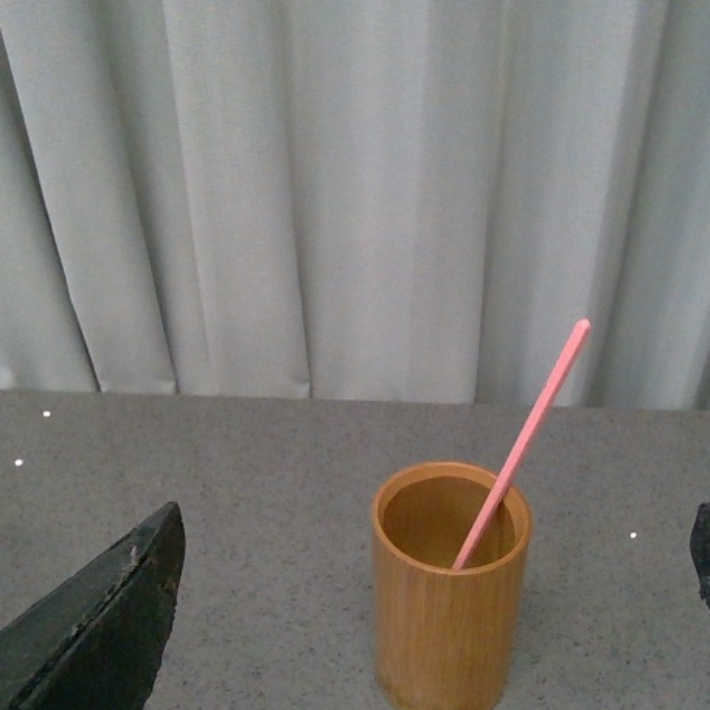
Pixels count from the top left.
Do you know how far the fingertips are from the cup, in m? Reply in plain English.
approx 0.223 m
